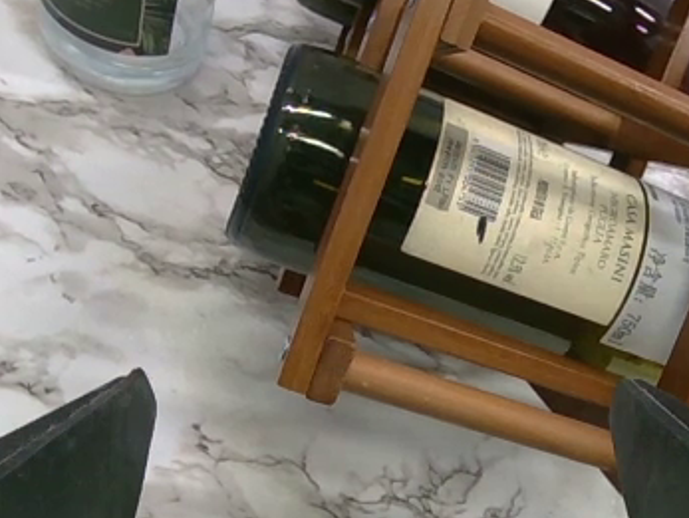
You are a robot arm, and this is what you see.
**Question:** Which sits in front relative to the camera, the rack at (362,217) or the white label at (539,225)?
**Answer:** The rack, I think.

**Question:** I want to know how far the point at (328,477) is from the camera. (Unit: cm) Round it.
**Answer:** It's 37 cm away.

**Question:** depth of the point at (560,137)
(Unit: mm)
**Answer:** Its depth is about 271 mm.

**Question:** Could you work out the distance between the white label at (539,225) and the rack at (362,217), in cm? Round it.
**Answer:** Estimated: 7 cm.

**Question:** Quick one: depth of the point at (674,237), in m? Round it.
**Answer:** Around 0.26 m.

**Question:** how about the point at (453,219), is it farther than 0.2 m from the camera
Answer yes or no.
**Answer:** Yes.

